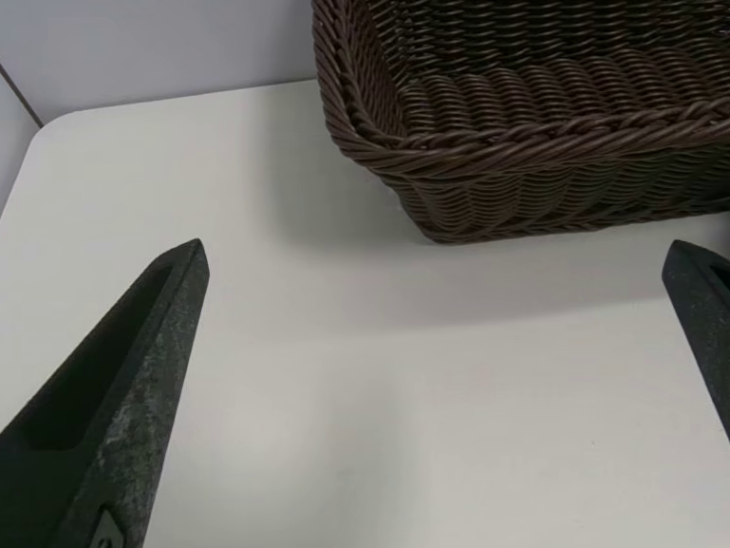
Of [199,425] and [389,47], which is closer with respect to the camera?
[199,425]

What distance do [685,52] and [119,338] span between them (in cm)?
40.3

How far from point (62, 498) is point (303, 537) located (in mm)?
203

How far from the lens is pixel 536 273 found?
309 mm

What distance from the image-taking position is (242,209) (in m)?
0.363

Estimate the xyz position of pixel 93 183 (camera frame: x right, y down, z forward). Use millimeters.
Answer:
(-172, -57, 393)

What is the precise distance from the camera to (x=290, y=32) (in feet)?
1.319

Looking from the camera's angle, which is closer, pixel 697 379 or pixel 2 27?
pixel 697 379

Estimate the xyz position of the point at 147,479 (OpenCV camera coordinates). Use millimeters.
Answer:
(-31, 29, 88)

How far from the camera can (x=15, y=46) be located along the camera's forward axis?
15.75 inches

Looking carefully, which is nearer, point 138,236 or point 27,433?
point 27,433

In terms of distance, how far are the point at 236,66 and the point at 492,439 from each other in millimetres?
300

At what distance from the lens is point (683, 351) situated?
0.274m

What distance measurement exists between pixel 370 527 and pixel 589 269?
0.537ft

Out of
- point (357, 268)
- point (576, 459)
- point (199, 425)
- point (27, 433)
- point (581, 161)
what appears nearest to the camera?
point (27, 433)

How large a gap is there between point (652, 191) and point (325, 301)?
0.556 ft

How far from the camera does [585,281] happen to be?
0.992ft

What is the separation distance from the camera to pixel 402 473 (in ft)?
0.857

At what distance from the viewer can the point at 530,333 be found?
29.1cm

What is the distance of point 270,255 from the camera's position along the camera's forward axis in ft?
1.114

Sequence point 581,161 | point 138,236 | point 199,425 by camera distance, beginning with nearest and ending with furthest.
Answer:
1. point 581,161
2. point 199,425
3. point 138,236

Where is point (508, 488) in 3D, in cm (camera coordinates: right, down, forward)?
(6.0, 8.9, 25.1)

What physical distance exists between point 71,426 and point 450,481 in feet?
0.676
